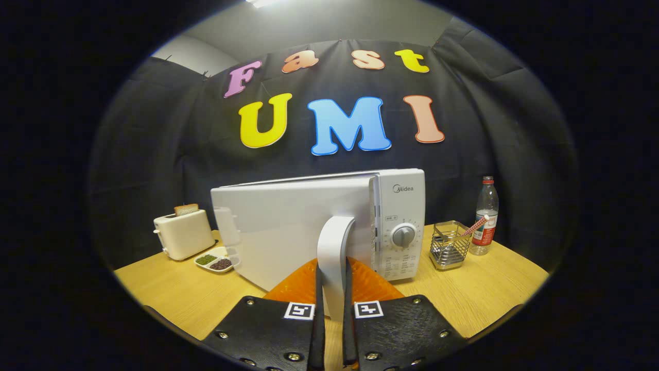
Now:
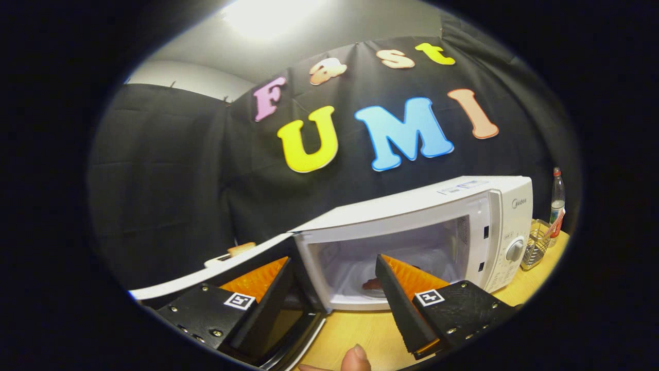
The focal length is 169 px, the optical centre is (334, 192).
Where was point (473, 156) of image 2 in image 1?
[410, 156]
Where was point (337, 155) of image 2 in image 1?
[284, 137]
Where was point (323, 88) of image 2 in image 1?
[290, 76]
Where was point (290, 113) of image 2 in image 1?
[255, 94]
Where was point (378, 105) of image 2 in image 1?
[331, 99]
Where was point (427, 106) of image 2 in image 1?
[376, 106]
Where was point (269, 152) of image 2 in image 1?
[227, 126]
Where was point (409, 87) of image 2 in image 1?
[367, 87]
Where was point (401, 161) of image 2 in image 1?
[337, 150]
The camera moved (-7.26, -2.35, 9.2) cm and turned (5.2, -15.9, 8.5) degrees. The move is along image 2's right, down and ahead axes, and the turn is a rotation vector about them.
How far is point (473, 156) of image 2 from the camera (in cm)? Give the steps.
In image 1: (410, 156)
Lens distortion: too large to triangulate
Estimated depth ≈ 46.1 cm
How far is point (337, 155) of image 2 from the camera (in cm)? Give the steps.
In image 1: (284, 137)
Lens distortion: too large to triangulate
Estimated depth ≈ 66.5 cm
